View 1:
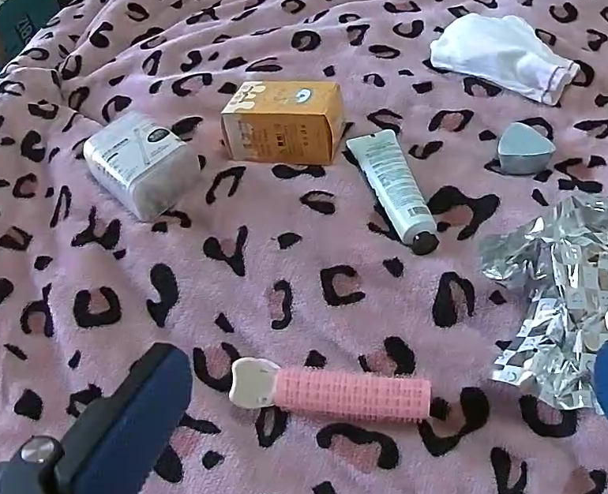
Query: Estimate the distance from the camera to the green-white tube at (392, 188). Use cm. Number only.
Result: 31.8
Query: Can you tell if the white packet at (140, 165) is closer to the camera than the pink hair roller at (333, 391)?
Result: No.
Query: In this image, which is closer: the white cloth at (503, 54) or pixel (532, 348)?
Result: pixel (532, 348)
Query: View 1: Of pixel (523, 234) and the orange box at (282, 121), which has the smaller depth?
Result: pixel (523, 234)
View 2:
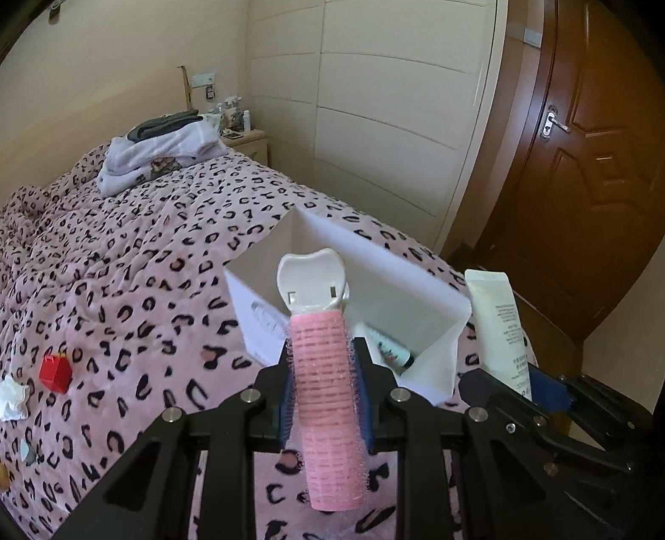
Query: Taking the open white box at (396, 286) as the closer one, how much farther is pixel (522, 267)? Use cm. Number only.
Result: 90.1
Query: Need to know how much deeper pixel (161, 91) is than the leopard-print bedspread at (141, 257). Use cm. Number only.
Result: 64.4
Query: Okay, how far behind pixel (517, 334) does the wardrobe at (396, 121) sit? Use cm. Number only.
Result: 79.0
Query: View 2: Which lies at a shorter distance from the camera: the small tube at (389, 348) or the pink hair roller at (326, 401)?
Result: pink hair roller
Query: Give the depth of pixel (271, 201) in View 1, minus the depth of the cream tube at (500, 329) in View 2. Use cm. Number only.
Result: 22.8
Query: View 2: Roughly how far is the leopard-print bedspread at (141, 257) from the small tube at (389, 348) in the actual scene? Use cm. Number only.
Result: 48.2
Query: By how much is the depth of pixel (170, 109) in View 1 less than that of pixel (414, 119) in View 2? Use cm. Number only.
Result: 44.2
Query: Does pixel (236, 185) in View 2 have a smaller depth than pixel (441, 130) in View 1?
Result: No.
